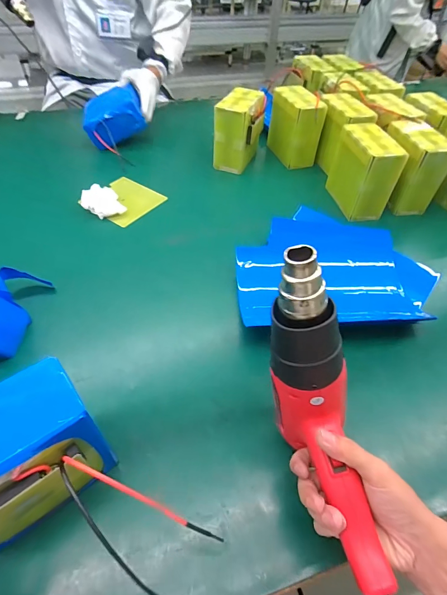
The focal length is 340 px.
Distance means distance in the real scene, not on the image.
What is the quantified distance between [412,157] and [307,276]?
57.6cm

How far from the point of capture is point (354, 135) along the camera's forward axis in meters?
0.662

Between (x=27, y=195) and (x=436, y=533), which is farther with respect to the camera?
(x=27, y=195)

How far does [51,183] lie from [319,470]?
2.542 ft

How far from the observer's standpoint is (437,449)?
41.4cm

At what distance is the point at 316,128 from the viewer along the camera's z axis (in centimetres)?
77.9

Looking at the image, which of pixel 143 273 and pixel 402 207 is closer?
pixel 143 273

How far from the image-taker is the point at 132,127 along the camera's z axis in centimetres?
83.1

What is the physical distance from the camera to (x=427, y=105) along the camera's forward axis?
794 millimetres

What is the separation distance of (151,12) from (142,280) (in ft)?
2.767

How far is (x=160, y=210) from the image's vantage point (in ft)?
2.370

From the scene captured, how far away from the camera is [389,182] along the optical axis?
65.3 centimetres

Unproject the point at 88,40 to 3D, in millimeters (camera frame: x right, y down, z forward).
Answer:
(-397, -754, 995)

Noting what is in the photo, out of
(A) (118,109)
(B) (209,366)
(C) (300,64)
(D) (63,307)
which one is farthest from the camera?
(C) (300,64)

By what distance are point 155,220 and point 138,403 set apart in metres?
0.395

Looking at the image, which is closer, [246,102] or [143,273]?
[143,273]

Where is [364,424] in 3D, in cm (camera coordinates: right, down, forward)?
(18.0, 16.3, 43.5)

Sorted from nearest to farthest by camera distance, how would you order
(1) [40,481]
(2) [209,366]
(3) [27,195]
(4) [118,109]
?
1. (1) [40,481]
2. (2) [209,366]
3. (3) [27,195]
4. (4) [118,109]

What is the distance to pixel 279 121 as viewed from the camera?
82.6 cm

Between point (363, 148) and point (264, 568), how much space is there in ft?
2.170

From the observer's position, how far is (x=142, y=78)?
0.865m

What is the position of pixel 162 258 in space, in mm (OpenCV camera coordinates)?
(-115, -75, 643)

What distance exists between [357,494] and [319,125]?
2.448ft
